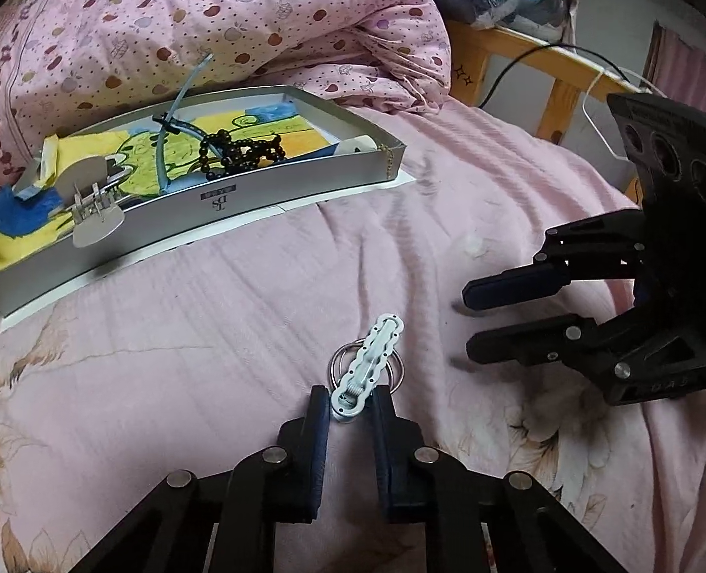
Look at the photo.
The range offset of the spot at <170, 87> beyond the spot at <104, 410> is 17.7 cm.
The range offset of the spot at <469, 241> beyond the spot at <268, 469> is 14.2 cm.
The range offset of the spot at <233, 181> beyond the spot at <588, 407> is 5.4 cm.
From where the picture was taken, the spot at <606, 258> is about 12.4 cm away.
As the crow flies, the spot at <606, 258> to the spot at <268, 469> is 17.8 cm.
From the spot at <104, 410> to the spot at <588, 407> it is 23.5 cm.
